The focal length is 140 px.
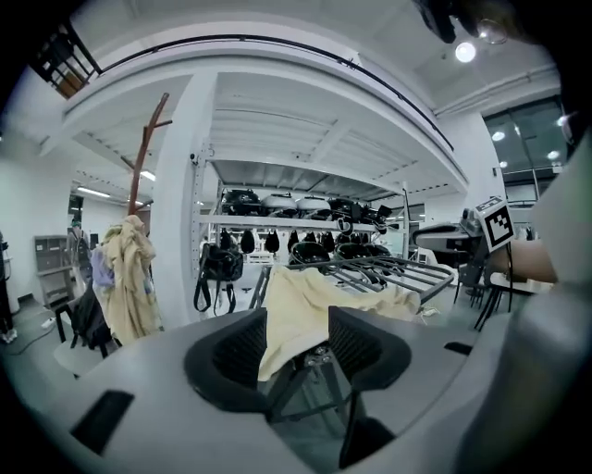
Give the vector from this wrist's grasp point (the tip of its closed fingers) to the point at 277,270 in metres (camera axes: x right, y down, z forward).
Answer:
(-0.072, 0.061, 0.397)

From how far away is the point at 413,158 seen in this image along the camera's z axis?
2063mm

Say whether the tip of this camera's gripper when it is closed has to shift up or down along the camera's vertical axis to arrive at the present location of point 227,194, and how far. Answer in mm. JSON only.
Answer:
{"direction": "up", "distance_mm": 388}

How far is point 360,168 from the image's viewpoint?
2877 mm

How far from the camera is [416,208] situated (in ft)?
12.807

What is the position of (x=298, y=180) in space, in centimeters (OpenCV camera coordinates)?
(3.9, -57.6, 128.2)

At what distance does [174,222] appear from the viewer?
0.649 meters

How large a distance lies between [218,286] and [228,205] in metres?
0.539

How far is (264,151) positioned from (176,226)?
233.0 cm

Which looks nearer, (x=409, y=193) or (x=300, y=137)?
(x=300, y=137)

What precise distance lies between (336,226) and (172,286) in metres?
1.183

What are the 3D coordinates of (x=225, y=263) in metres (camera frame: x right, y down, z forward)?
(-0.424, 0.144, 0.804)

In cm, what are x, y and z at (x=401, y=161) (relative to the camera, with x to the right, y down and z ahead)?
(225.3, -164.6, 227.9)

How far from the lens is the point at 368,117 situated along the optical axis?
3.802 ft

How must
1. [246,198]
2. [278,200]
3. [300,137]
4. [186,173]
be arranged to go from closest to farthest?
[186,173] < [246,198] < [278,200] < [300,137]

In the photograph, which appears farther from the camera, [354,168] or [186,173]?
[354,168]

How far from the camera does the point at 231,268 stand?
0.865 m

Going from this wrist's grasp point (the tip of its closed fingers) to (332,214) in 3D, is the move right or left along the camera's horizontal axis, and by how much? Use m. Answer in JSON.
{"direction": "right", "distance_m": 0.327}

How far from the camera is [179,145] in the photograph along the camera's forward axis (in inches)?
24.35

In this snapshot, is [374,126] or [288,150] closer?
[374,126]

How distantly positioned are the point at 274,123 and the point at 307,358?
238.3 cm

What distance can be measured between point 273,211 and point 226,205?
1.135 ft

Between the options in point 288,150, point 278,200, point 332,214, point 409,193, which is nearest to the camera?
point 278,200

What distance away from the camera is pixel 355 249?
4.338 ft

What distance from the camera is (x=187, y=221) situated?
0.731 metres

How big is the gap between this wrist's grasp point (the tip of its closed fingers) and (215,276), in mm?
903

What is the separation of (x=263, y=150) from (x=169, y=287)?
2.581 meters
